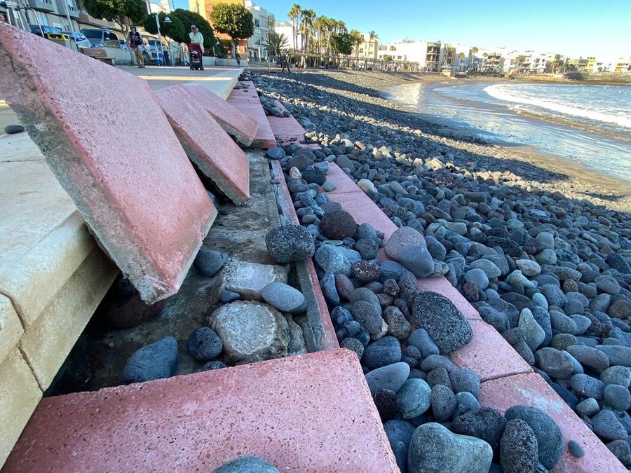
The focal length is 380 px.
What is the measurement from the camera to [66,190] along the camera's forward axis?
3.59 ft

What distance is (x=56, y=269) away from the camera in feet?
3.41

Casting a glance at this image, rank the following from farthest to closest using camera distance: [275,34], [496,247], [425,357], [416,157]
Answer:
[275,34] → [416,157] → [496,247] → [425,357]

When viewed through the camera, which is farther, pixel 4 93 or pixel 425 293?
pixel 425 293

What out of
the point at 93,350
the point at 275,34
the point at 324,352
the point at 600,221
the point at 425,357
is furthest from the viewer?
the point at 275,34

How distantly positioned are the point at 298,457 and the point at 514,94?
3972cm

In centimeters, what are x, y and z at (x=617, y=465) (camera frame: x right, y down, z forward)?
(101, 77, 120)

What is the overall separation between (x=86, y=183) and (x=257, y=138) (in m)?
3.16

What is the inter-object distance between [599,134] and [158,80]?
14.8 m

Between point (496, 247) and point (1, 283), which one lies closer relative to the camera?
point (1, 283)

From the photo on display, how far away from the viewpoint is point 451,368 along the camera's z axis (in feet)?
5.05

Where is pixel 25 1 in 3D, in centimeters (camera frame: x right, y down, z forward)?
(-1946, -1591, 2781)

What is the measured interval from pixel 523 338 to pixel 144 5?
35205 mm

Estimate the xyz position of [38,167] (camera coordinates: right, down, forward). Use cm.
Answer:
(-131, -33, 195)

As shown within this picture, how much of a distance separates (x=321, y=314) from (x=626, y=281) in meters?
3.08

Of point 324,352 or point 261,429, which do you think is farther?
point 324,352

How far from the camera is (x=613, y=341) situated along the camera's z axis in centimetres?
219

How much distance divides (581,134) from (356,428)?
1605 centimetres

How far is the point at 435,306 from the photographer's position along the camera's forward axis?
1.79m

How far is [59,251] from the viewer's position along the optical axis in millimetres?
1064

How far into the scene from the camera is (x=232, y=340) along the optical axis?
53.5 inches

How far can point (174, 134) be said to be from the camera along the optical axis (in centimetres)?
210

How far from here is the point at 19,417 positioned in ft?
3.01
